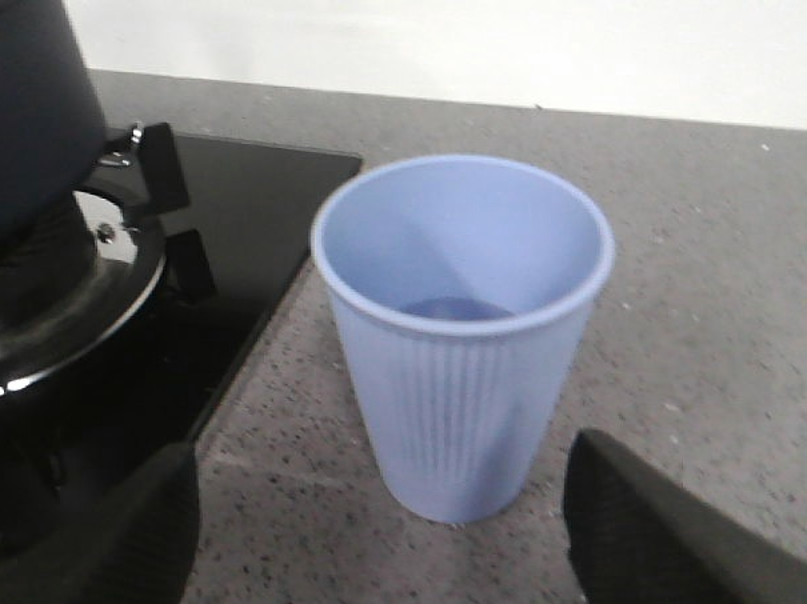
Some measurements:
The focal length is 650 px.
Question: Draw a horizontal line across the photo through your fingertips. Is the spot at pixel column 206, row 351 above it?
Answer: Yes.

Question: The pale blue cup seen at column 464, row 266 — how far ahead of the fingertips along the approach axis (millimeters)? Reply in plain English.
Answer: The gripper's remaining advance to be level with the pale blue cup is 124 mm.

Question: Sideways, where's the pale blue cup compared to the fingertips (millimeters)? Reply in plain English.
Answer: To be in line with the pale blue cup, the fingertips should slide 30 mm to the right.

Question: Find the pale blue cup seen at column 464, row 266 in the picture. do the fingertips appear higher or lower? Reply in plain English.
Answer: The fingertips are lower in the picture.

